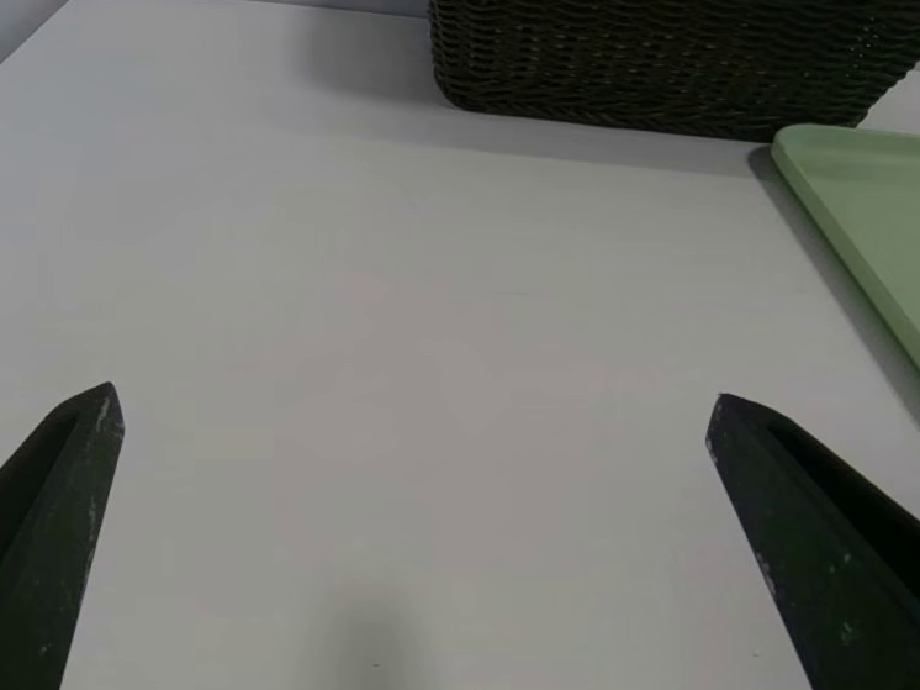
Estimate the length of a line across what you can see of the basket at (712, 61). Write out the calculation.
Physical size ≈ 24.1 cm
Edge pixels: (434, 63), (915, 63)
Size in pixels = 915 - 434 = 481 px
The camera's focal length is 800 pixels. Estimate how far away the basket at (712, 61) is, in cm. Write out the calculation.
Depth = focal length × physical size / size in pixels = 800 × 24.1 / 481 = 40.1 cm
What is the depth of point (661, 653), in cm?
20.1
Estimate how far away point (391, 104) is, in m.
0.440
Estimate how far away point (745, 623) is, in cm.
20.9
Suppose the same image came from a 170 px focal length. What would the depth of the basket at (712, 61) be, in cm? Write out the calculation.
Depth = focal length × physical size / size in pixels = 170 × 24.1 / 481 = 8.5 cm
